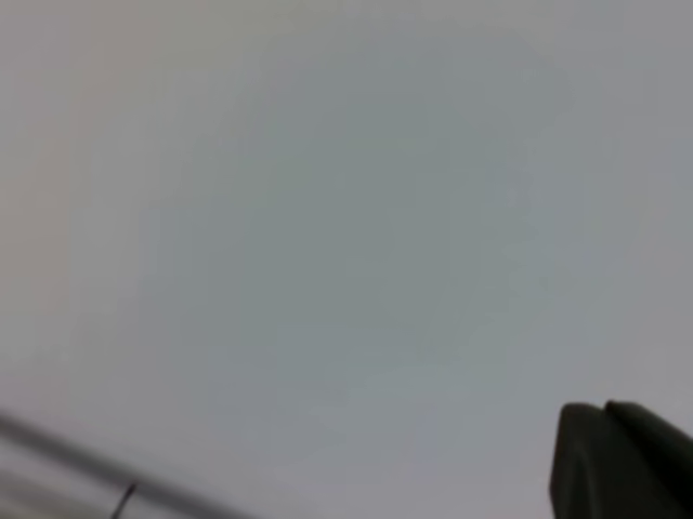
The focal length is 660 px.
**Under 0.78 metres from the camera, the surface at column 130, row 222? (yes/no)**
yes

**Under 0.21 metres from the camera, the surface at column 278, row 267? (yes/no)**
no

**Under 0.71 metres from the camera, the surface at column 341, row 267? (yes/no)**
yes

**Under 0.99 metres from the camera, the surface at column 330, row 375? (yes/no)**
yes

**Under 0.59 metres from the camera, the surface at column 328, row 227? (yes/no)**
yes

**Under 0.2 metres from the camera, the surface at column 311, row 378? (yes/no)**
no

